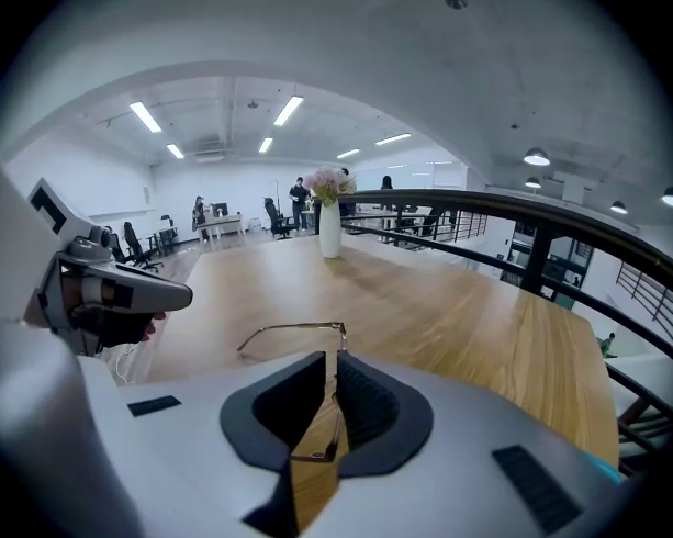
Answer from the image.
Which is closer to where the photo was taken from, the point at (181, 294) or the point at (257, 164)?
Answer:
The point at (181, 294).
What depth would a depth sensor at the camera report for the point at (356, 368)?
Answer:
8 cm.
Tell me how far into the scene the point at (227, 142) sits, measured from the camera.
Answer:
364 cm.
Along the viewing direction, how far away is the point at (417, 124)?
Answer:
178 cm.
